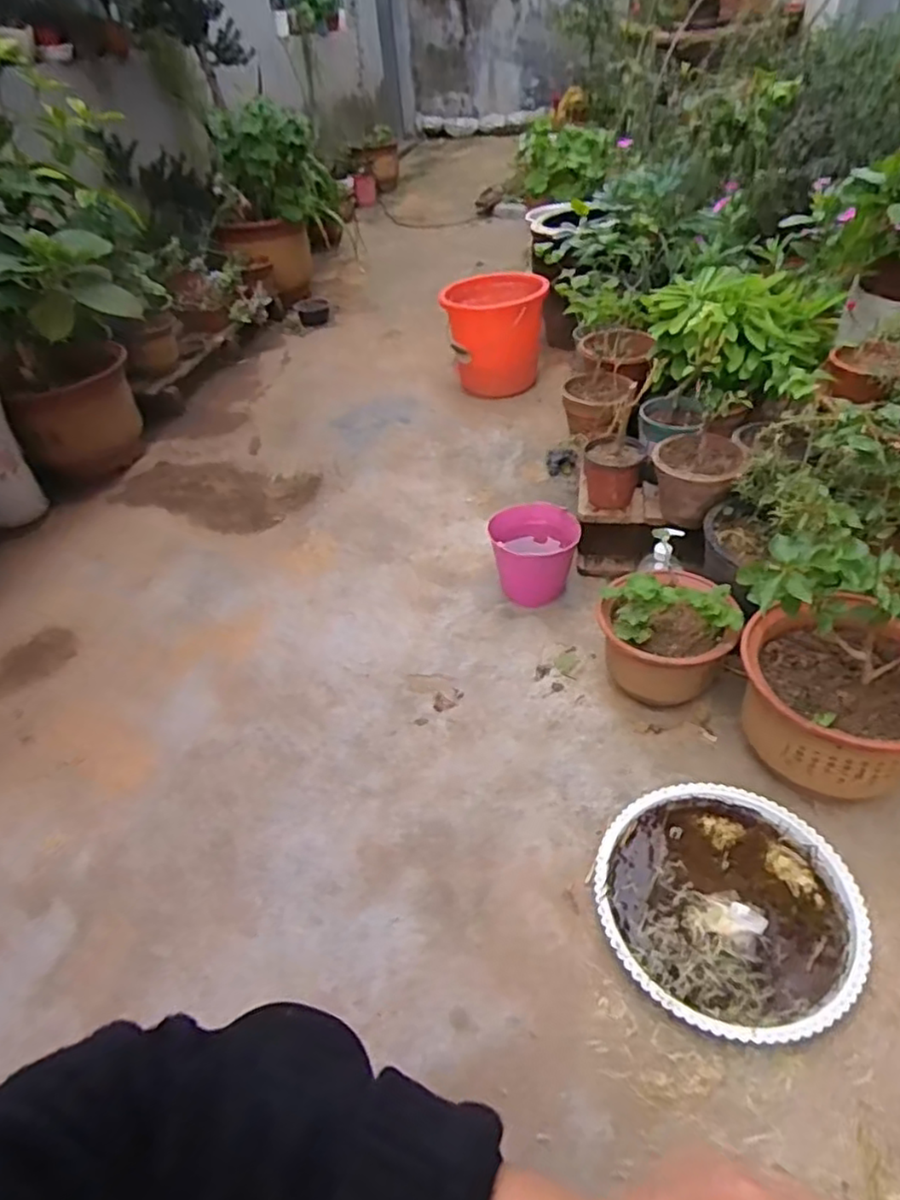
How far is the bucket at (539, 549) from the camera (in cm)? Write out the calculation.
Edge pixels: (533, 502), (533, 608)
Actual span ~ 21.5 cm
Span in pixels = 608 - 502 = 106 px
Focal length ~ 660 px
Distance = focal length * actual span / span in pixels = 660 * 21.5 / 106 = 133.9 cm
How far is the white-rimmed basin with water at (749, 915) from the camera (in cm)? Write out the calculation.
Edge pixels: (595, 910), (868, 912)
Actual span ~ 35.2 cm
Span in pixels = sqrt((868 - 595)**2 + (912 - 910)**2) = 273 px
Distance = focal length * actual span / span in pixels = 660 * 35.2 / 273 = 85.1 cm
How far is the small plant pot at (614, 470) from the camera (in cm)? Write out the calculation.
Edge pixels: (614, 437), (614, 512)
Actual span ~ 14.6 cm
Span in pixels = 512 - 437 = 75 px
Distance = focal length * actual span / span in pixels = 660 * 14.6 / 75 = 128.5 cm
